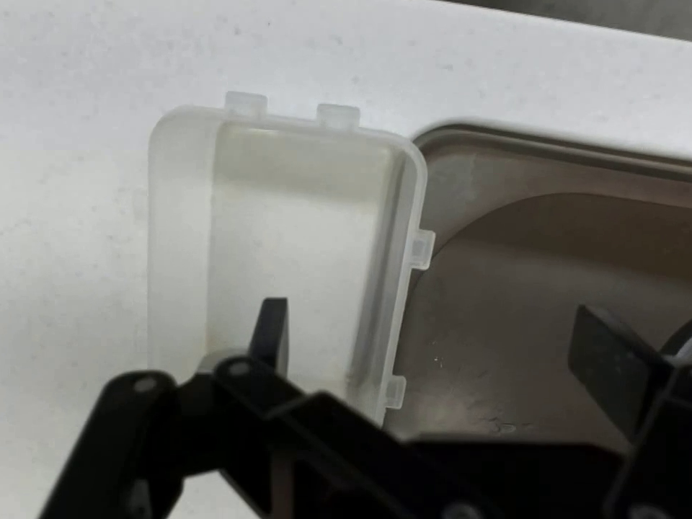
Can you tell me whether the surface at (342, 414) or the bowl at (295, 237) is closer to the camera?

The surface at (342, 414).

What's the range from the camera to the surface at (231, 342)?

It's roughly 35.0 centimetres from the lens.

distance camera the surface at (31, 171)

The surface at (31, 171) sits about 31.6 centimetres away.

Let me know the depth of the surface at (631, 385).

That's 13.1 centimetres.

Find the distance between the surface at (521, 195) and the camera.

About 32.4 centimetres.

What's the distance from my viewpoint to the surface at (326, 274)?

32.9 centimetres, roughly.

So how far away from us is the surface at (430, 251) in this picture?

Roughly 24.0 centimetres from the viewpoint.

